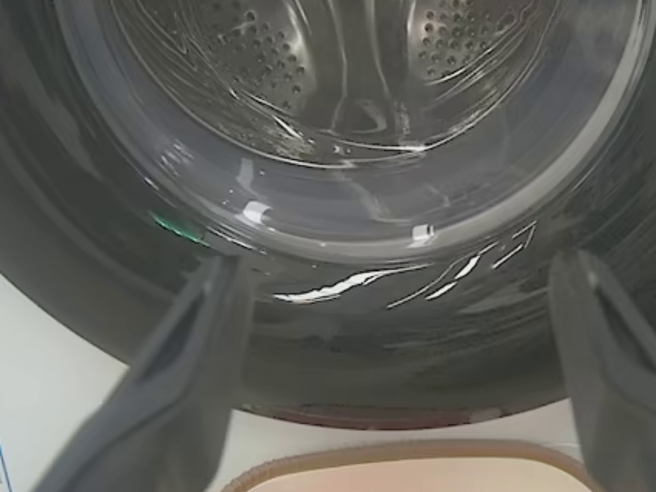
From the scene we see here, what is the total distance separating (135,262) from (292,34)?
0.540 ft

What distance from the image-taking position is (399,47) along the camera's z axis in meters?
0.451

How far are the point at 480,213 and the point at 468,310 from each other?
60 millimetres

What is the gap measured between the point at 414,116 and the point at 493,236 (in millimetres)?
92

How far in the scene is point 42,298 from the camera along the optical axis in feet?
1.492

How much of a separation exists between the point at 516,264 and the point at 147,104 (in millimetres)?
243

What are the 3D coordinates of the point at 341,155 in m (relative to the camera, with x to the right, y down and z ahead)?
(0.011, -0.058, 0.482)

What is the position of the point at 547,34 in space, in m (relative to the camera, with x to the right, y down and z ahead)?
(0.128, -0.122, 0.420)

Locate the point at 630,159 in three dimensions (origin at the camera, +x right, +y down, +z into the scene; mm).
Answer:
(171, -48, 405)

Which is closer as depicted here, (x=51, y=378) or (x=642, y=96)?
(x=642, y=96)

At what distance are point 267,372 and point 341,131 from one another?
157mm

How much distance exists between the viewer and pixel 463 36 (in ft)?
1.442

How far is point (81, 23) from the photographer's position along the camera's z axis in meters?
0.428

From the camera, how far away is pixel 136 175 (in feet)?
1.472

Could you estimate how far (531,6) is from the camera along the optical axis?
1.369 feet

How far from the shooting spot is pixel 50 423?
22.00 inches

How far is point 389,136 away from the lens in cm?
47.8

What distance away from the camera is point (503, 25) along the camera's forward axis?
43.0cm

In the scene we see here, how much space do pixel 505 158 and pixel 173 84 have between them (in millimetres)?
209
